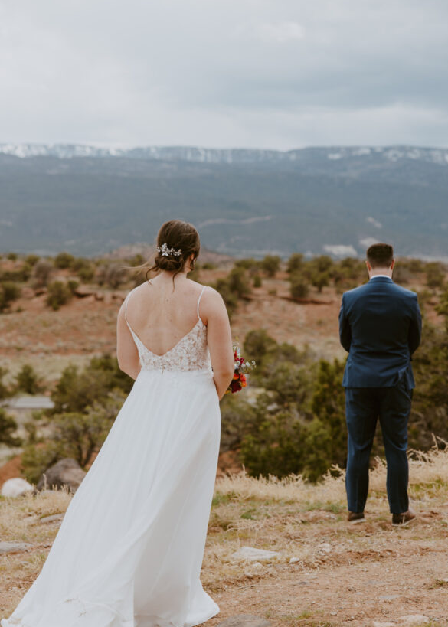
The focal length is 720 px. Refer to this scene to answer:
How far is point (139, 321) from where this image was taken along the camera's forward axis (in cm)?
458

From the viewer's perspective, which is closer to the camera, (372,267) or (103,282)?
(372,267)

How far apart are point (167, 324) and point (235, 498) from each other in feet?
13.7

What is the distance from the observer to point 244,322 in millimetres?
49244

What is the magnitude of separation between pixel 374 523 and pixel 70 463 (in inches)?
287

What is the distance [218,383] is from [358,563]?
1.94 m

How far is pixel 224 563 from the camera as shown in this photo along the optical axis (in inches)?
220

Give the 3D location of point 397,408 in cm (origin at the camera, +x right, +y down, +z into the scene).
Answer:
(147, 81, 603)

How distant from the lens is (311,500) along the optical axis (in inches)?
305

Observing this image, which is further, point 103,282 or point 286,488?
point 103,282

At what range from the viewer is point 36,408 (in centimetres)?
3477

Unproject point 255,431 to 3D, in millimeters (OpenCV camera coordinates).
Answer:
(937, 3515, 21212)

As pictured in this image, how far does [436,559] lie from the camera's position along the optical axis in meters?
5.24

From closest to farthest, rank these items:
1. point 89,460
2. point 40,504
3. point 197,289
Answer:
point 197,289 < point 40,504 < point 89,460

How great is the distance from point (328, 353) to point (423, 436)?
24.5 meters

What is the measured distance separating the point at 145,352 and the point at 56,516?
3.84 meters

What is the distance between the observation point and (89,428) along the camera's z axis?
1990 centimetres

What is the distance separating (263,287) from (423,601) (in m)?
54.7

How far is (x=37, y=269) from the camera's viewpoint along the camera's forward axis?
64.4m

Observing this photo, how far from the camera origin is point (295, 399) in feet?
78.8

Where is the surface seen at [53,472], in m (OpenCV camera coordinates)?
(-2.89, 2.70, 12.12)

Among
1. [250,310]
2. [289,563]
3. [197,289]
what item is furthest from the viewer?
[250,310]
